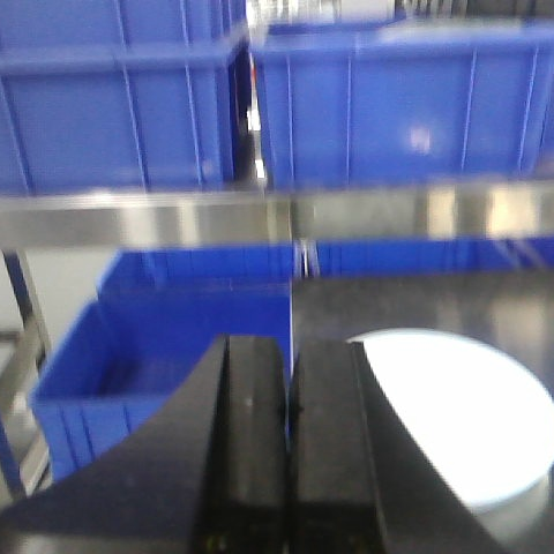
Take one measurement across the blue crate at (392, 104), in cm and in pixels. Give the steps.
True span ≈ 32.0 cm
Edge pixels: (260, 108), (547, 100)
Span in pixels = √((547 − 260)² + (108 − 100)²) = 287 px
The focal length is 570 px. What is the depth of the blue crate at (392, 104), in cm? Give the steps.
Distance from the camera = focal length × true span ÷ span in pixels = 570 × 32.0 ÷ 287 = 63.6 cm
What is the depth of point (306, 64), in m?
0.618
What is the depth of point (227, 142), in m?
0.672
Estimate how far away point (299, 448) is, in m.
0.082
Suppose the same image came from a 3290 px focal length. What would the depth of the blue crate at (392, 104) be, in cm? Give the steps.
Distance from the camera = focal length × true span ÷ span in pixels = 3290 × 32.0 ÷ 287 = 366.8 cm
